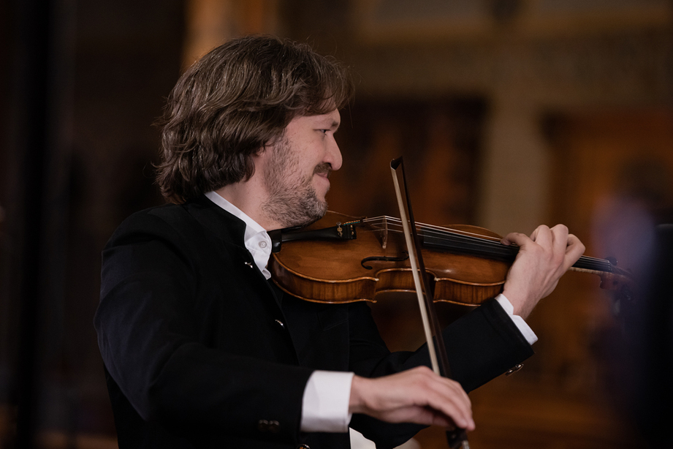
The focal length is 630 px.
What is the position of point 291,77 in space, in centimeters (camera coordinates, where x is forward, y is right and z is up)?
(155, -11, 36)

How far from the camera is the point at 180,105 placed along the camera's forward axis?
5.36 ft

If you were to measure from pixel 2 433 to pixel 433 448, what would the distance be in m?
3.42

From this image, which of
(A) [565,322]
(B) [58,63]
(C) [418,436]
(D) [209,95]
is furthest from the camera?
(A) [565,322]

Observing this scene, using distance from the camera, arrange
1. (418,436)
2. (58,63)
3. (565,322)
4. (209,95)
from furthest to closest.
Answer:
(565,322)
(418,436)
(209,95)
(58,63)

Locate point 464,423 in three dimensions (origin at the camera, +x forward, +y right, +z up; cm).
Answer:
(92, 19, -29)

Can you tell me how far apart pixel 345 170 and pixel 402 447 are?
175 inches

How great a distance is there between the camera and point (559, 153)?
6790mm

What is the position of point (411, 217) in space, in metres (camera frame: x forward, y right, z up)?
(1.37, 0.16, 0.02)

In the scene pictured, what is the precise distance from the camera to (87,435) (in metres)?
5.18

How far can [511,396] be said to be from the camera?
21.1 feet

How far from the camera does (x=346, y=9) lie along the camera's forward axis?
7436 mm

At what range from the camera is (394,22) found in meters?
7.27

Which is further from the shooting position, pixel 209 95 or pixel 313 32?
pixel 313 32

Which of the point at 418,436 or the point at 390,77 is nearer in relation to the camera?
the point at 418,436

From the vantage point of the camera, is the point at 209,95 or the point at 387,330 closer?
the point at 209,95

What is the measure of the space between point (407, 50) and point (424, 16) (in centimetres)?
41

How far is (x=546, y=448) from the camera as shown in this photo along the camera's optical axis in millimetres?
5173

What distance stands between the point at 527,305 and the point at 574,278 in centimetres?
570

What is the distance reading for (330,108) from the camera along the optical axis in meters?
1.58

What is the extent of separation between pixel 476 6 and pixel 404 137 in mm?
1624

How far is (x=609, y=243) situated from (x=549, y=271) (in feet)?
18.2

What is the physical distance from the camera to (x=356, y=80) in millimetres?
7369
